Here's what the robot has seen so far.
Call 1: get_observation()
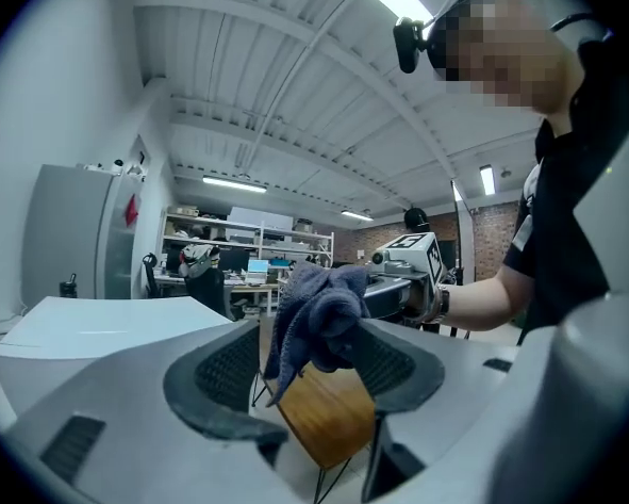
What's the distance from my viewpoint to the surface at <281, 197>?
3.82 m
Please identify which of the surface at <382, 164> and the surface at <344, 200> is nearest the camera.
The surface at <382, 164>
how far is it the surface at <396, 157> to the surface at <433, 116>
0.94 m
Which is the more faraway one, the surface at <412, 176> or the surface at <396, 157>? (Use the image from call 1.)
The surface at <412, 176>
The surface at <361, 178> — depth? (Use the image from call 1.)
2.95 m
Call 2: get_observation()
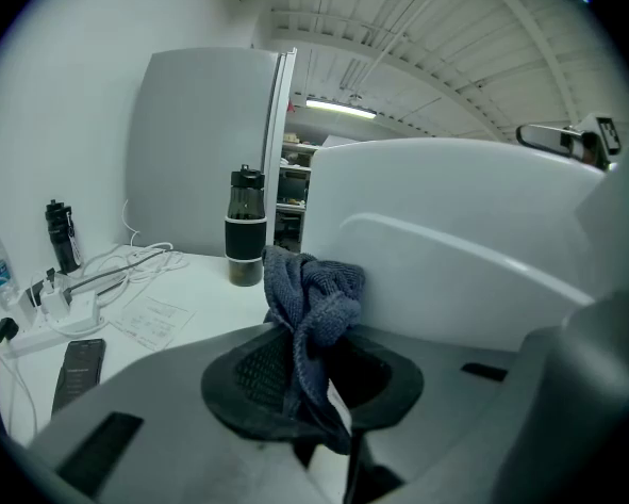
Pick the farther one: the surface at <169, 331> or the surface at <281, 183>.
The surface at <281, 183>
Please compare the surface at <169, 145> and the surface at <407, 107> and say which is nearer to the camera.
The surface at <169, 145>
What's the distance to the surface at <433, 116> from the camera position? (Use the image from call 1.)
1.32 m
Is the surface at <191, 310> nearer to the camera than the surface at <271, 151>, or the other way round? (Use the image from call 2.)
The surface at <191, 310>
